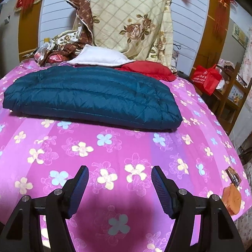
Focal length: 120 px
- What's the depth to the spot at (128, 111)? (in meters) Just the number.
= 0.282
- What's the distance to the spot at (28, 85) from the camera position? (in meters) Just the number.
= 0.263
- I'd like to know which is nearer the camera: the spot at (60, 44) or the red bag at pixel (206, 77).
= spot at (60, 44)
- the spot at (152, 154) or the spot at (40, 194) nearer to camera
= spot at (40, 194)
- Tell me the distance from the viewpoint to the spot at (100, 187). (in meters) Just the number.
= 0.188
